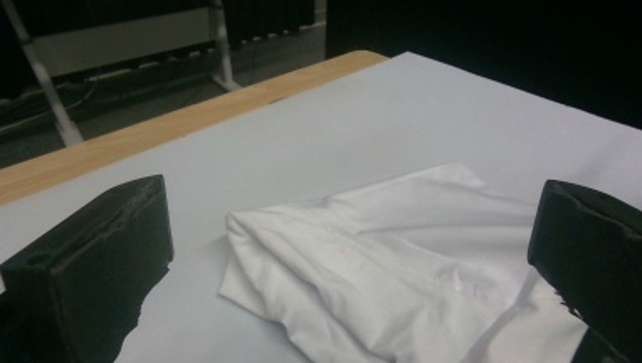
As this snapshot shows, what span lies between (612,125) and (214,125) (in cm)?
46.5

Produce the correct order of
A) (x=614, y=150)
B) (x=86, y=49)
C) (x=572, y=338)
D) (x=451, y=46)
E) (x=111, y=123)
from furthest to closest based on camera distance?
(x=111, y=123), (x=86, y=49), (x=451, y=46), (x=614, y=150), (x=572, y=338)

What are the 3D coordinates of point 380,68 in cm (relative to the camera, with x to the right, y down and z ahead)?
(9.0, -17.1, 54.9)

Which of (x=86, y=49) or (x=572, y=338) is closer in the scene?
(x=572, y=338)

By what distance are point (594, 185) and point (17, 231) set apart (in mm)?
501

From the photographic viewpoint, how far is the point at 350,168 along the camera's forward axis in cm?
35.5

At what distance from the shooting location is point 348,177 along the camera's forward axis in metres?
0.346

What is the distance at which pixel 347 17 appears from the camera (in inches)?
57.13

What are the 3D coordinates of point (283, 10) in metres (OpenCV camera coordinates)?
(-0.250, -1.130, 2.397)

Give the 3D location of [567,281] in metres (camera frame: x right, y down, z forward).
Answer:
(0.052, 0.021, 0.077)

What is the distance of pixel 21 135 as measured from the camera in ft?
4.940

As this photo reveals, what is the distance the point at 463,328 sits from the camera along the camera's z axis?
22.4cm

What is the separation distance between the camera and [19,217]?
296 millimetres

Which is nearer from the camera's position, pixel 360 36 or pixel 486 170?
pixel 486 170

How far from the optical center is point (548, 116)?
44.1 centimetres

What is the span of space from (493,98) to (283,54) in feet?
6.378

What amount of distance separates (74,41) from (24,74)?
525mm

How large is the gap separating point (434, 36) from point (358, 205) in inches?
38.70

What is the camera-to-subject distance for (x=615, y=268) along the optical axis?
67mm

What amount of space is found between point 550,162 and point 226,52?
1662mm

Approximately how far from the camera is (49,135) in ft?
4.958

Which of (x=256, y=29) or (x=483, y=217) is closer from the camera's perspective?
(x=483, y=217)

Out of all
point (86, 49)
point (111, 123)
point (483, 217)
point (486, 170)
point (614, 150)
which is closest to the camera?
point (483, 217)
